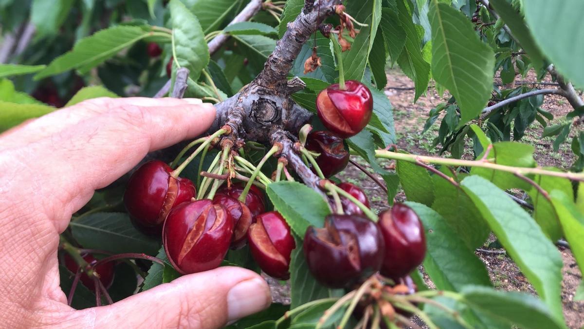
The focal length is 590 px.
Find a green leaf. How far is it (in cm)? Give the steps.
Pixel: (520, 239)
Edges: (473, 175), (561, 317)
Apparent span = sqrt((561 - 473)^2 + (317 - 175)^2) = 167 px
Physical span ≈ 5.5 cm
Depth = focal length * physical span / apparent span = 590 * 5.5 / 167 = 19.4 cm
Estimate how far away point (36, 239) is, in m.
0.25
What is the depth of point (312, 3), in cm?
26.4
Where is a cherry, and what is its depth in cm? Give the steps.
Pixel: (344, 250)
Edges: (306, 261), (382, 239)
Apparent span = sqrt((382 - 306)^2 + (261 - 239)^2) = 79 px
Physical span ≈ 2.6 cm
Depth = focal length * physical span / apparent span = 590 * 2.6 / 79 = 19.4 cm
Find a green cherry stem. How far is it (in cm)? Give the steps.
Pixel: (257, 171)
Edges: (239, 200), (275, 145)
Apparent span = sqrt((275 - 239)^2 + (200 - 145)^2) = 66 px
Physical span ≈ 2.9 cm
Depth = focal length * physical span / apparent span = 590 * 2.9 / 66 = 25.9 cm
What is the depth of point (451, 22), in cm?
25.5
